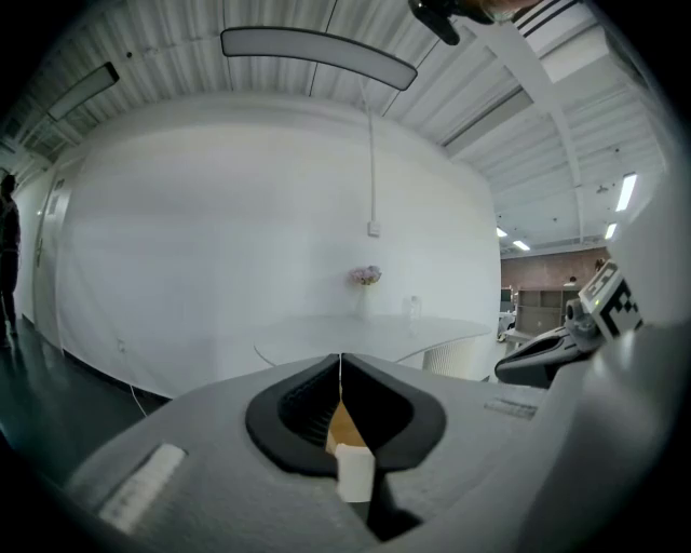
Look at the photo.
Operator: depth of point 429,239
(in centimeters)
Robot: 125.5 centimeters.
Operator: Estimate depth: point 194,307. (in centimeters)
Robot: The camera is 73.6 centimeters from point 194,307.
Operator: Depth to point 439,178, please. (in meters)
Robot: That's 1.386 meters.
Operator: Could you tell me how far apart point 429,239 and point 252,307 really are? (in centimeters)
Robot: Just about 138.3 centimeters.
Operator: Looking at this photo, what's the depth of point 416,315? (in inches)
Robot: The depth is 39.8 inches.
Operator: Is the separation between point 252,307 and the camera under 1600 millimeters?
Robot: Yes.
